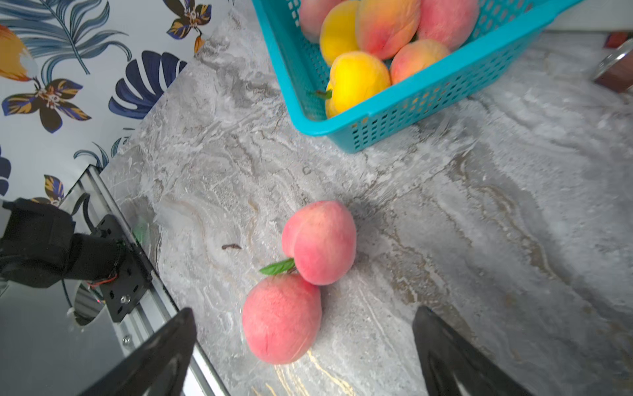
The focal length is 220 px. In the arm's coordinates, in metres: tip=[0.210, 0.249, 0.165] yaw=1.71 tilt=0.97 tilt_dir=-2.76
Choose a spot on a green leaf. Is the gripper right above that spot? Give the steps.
Green leaf: at (284, 266)
Spot straight below the gripper: (357, 316)
Gap right in the image ≈ -0.061 m
Gap up in the image ≈ 0.042 m
Image right, in the arm's axes = (cos(yaw), sin(yaw)) = (cos(1.71), sin(1.71)) = (-0.139, 0.990)
Image up, in the arm's axes = (-sin(yaw), cos(yaw)) = (-0.990, -0.139)
Move = gap right × image right + gap up × image up = -0.061 × (-0.139, 0.990) + 0.042 × (-0.990, -0.139) = (-0.033, -0.066) m
Target = tip + move = (0.210, 0.249) + (-0.033, -0.066) = (0.177, 0.183) m
Length of the move = √((-0.033)² + (-0.066)²) = 0.074 m
Lined up (within 0.02 m)? 0.074 ≥ 0.02, so no
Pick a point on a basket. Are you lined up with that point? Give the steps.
Basket: at (511, 22)
Spot straight below the gripper: (357, 316)
Gap right in the image ≈ 0.147 m
Gap up in the image ≈ 0.181 m
Image right, in the arm's axes = (cos(yaw), sin(yaw)) = (cos(1.71), sin(1.71)) = (-0.139, 0.990)
Image up, in the arm's axes = (-sin(yaw), cos(yaw)) = (-0.990, -0.139)
Move = gap right × image right + gap up × image up = 0.147 × (-0.139, 0.990) + 0.181 × (-0.990, -0.139) = (-0.200, 0.120) m
Target = tip + move = (0.210, 0.249) + (-0.200, 0.120) = (0.010, 0.369) m
Length of the move = √((-0.200)² + 0.120²) = 0.233 m
Lined up (within 0.02 m)? 0.233 ≥ 0.02, so no
